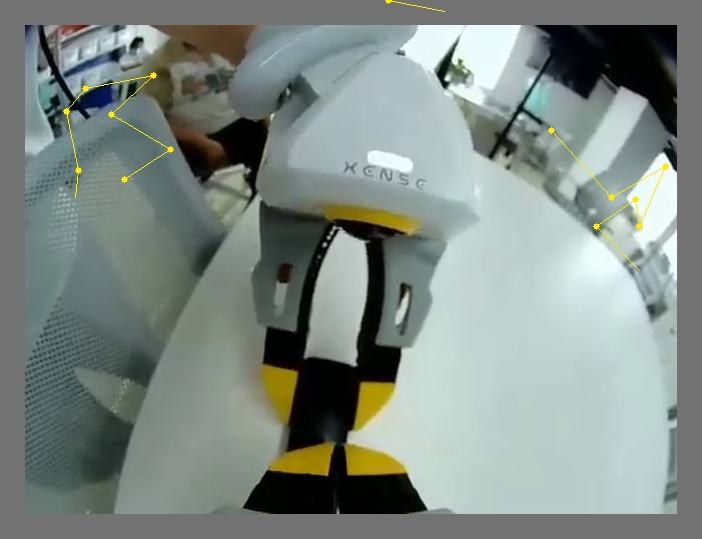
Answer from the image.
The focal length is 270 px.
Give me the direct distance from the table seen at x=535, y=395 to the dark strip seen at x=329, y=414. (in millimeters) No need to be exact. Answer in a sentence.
The vector from the table seen at x=535, y=395 to the dark strip seen at x=329, y=414 has a length of 215 mm.
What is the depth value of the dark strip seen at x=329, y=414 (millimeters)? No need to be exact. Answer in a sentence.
The scene depth at the dark strip seen at x=329, y=414 is 150 mm.
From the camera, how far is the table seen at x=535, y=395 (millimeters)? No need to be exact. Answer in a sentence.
The camera is separated from the table seen at x=535, y=395 by 206 mm.
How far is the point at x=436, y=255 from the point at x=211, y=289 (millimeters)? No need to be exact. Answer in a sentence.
The real-world distance between the point at x=436, y=255 and the point at x=211, y=289 is approximately 172 mm.
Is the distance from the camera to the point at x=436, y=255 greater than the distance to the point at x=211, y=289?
No
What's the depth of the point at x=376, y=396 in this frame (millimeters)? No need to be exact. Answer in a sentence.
The range from the camera to the point at x=376, y=396 is 140 mm.
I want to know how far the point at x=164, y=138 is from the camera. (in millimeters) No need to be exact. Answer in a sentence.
The distance between the camera and the point at x=164, y=138 comes out to 157 mm.
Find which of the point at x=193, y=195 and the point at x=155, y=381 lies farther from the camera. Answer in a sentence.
Depth comparison of the point at x=193, y=195 and the point at x=155, y=381: the farther is the point at x=193, y=195.
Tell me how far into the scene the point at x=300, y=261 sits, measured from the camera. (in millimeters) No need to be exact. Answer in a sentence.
The distance between the lens and the point at x=300, y=261 is 128 mm.
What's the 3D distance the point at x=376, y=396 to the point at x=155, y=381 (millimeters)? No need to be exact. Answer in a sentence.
Between the point at x=376, y=396 and the point at x=155, y=381, the distance is 156 mm.
